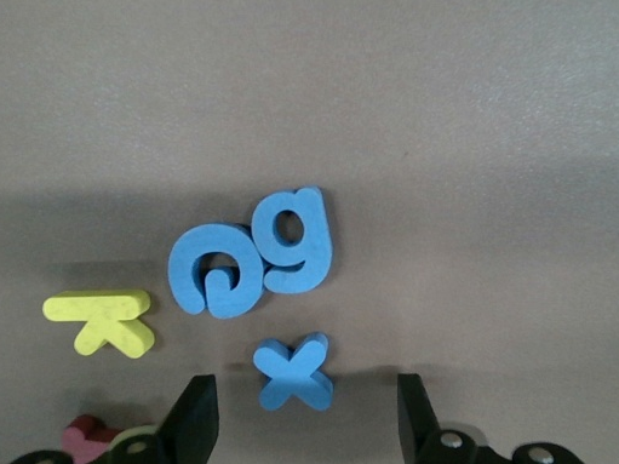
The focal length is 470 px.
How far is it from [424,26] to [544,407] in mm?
133

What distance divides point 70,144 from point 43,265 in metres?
0.04

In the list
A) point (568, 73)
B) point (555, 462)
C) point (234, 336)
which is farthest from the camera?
point (234, 336)

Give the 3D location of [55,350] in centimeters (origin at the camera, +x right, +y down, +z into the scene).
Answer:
(-9.1, 4.2, 17.3)

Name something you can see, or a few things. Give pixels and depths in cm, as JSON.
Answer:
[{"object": "round blue letter", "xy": [216, 271], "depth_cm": 15.3}, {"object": "red letter", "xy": [91, 433], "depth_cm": 17.0}]

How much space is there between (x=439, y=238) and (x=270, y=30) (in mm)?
86

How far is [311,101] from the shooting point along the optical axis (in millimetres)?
150

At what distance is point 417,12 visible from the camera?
14.3 centimetres

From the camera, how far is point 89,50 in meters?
0.16

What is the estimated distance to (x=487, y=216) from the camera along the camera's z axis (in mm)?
149

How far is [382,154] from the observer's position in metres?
0.15

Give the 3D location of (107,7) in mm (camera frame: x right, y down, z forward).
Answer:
(-65, -73, 153)

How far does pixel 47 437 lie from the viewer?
0.18m

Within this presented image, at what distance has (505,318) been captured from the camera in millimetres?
153

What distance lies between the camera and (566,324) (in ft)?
0.49

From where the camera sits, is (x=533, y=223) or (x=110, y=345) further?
(x=110, y=345)

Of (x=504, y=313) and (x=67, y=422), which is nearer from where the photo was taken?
(x=504, y=313)
